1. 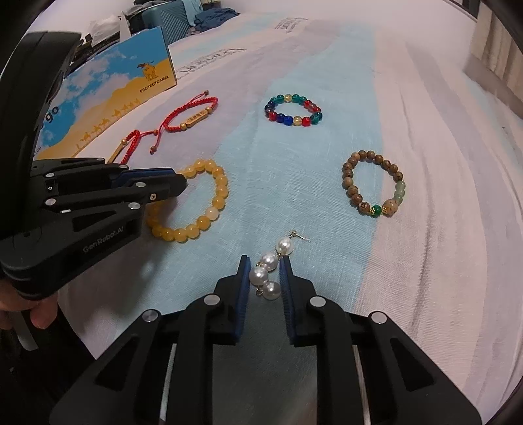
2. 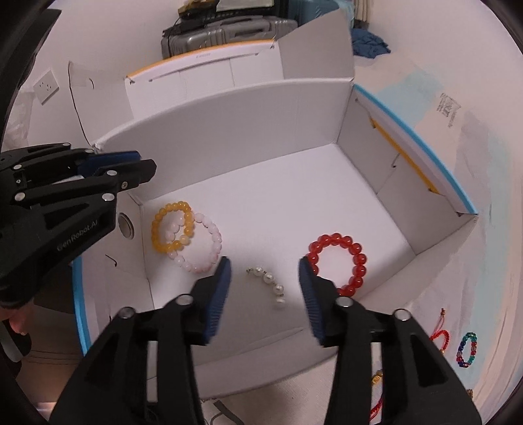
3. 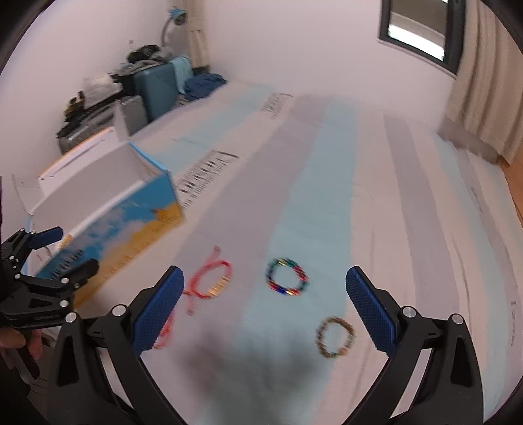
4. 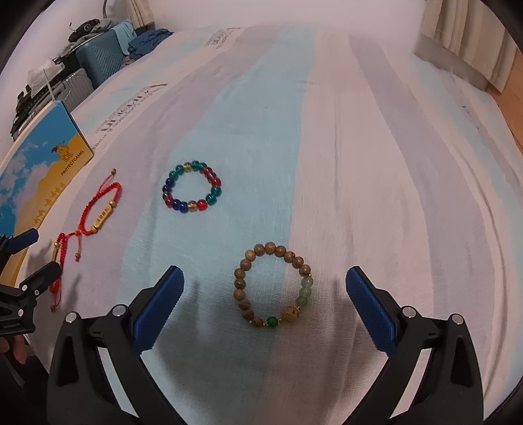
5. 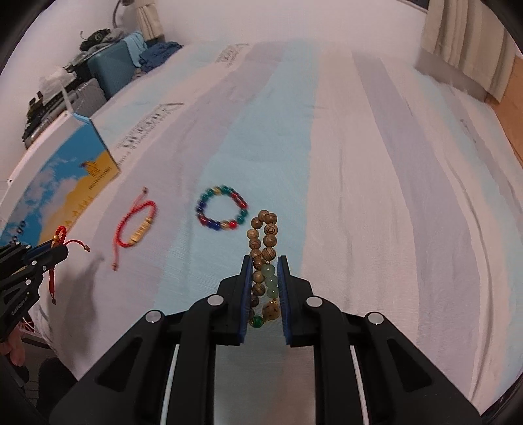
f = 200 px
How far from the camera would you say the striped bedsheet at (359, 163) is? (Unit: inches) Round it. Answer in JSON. {"answer_in": 11}
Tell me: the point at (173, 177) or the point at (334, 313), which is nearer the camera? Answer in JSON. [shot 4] {"answer": "point at (334, 313)"}
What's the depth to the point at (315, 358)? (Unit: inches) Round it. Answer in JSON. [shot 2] {"answer_in": 3}
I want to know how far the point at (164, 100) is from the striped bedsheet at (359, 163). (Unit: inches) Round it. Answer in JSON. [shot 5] {"answer_in": 21}
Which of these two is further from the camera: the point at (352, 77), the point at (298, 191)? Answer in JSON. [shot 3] {"answer": "point at (352, 77)"}
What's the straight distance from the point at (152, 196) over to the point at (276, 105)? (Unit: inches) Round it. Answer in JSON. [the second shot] {"answer_in": 8}
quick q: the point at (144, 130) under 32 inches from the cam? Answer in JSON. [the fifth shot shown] {"answer": true}
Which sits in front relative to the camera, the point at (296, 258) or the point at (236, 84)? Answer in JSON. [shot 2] {"answer": "point at (296, 258)"}
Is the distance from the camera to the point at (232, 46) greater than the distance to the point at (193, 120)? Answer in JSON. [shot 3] {"answer": true}
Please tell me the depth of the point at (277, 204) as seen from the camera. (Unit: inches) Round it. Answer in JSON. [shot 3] {"answer_in": 17}
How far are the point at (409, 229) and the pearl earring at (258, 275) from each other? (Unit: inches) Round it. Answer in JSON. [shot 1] {"answer_in": 5}
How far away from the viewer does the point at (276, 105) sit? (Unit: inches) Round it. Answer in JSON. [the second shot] {"answer_in": 8}
